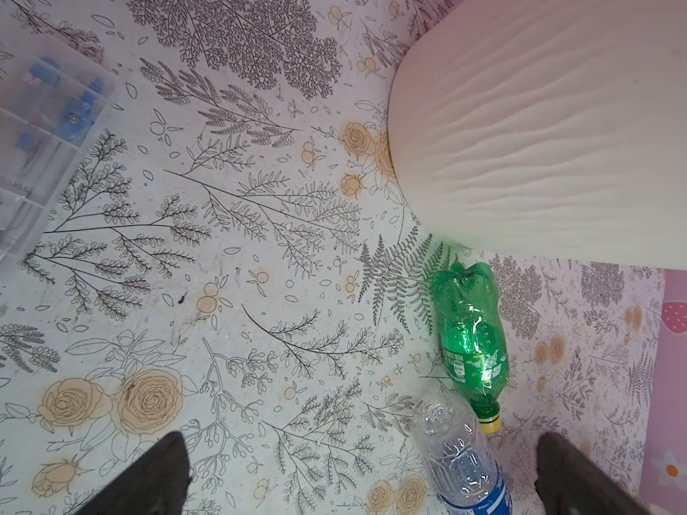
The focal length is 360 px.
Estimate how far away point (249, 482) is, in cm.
26.8
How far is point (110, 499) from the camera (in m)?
0.070
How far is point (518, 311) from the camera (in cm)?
45.7
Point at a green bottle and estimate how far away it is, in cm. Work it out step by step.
Location: (464, 289)
Endpoints: (442, 352), (505, 342)
Apparent span = sqrt((505 - 442)^2 + (352 - 342)^2) = 64 px
True span ≈ 5.9 cm
Depth = focal length * true span / apparent span = 360 * 5.9 / 64 = 33.2 cm
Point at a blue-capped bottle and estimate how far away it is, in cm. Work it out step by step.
Location: (446, 432)
Endpoints: (434, 487), (495, 460)
Apparent span = sqrt((495 - 434)^2 + (487 - 460)^2) = 67 px
True span ≈ 6.1 cm
Depth = focal length * true span / apparent span = 360 * 6.1 / 67 = 32.8 cm
